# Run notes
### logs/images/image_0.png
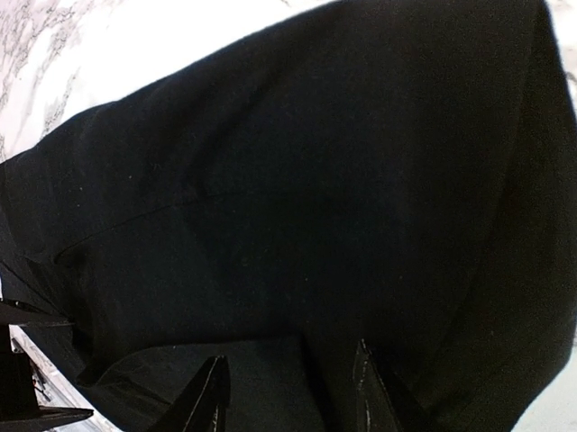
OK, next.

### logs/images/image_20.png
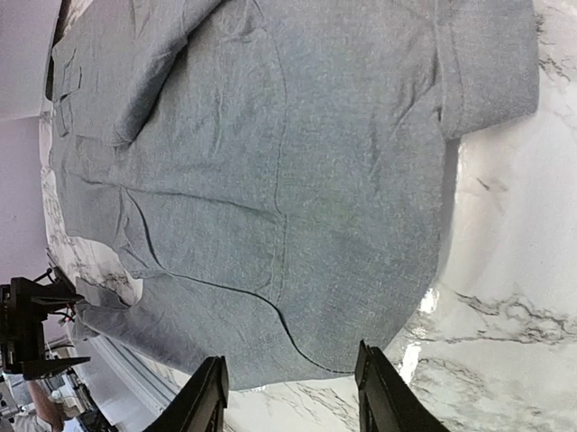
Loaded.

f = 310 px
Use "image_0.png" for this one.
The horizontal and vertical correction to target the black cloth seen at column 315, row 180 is 1.0 cm right and 5.5 cm up.
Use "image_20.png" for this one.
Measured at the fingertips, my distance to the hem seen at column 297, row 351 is 8.5 cm.
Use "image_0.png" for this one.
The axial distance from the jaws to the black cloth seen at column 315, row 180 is 3.0 cm.
